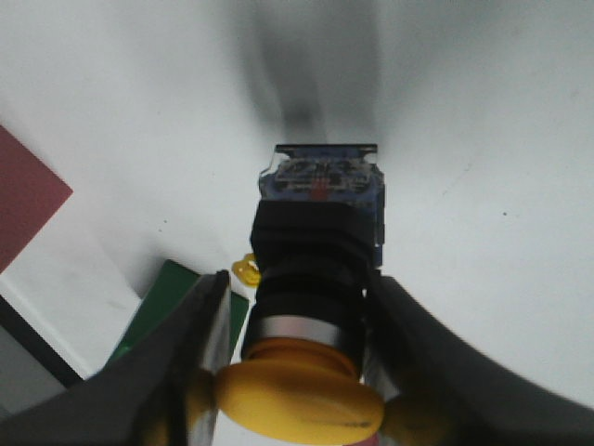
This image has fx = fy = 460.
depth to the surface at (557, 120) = 0.13 metres.
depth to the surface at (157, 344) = 0.08 metres.
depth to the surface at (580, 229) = 0.16 metres.
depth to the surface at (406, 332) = 0.08 metres.
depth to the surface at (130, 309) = 0.26 metres.
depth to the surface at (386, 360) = 0.10 metres.
